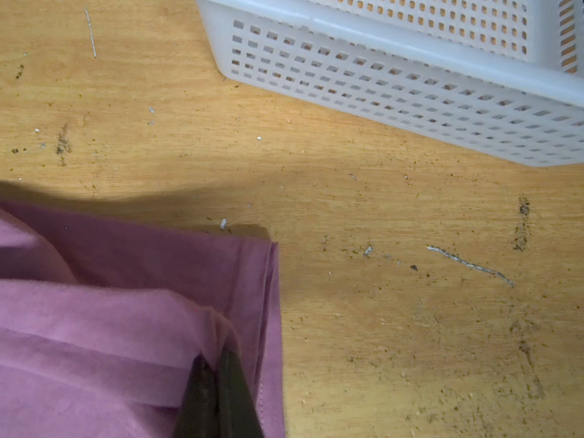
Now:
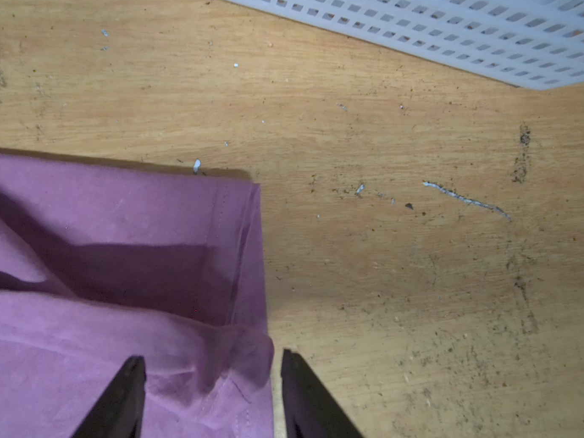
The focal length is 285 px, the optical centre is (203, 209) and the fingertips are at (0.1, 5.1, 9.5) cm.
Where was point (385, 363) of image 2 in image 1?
[392, 417]
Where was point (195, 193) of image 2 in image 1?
[221, 247]
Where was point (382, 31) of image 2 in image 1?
[384, 108]
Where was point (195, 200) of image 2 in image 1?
[222, 253]
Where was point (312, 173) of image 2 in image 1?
[324, 233]
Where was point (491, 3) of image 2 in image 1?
[478, 91]
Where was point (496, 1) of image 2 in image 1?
[482, 89]
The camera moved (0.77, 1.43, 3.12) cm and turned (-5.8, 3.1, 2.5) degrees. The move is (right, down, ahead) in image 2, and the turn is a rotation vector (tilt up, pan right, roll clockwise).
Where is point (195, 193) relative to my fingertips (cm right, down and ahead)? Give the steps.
Match in image 1: (221, 247)
Lens distortion: small, but non-square pixels can throw off triangulation
Depth ≈ 17.2 cm
Right of the camera = (x - centre x) * depth / focal length = (195 - 203) * 17.2 / 285 = -0.5 cm
Down from the camera = (y - centre y) * depth / focal length = (193 - 209) * 17.2 / 285 = -1.0 cm
Offset = (right, down, depth) - fingertips = (-0.5, -1.0, 17.2) - (0.1, 5.1, 9.5) = (-0.6, -6.1, 7.7) cm
Between the fingers? no
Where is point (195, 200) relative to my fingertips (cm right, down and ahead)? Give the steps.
Match in image 1: (222, 253)
Lens distortion: small, but non-square pixels can throw off triangulation
Depth ≈ 17.3 cm
Right of the camera = (x - centre x) * depth / focal length = (195 - 203) * 17.3 / 285 = -0.5 cm
Down from the camera = (y - centre y) * depth / focal length = (200 - 209) * 17.3 / 285 = -0.5 cm
Offset = (right, down, depth) - fingertips = (-0.5, -0.5, 17.3) - (0.1, 5.1, 9.5) = (-0.6, -5.6, 7.8) cm
Between the fingers? no
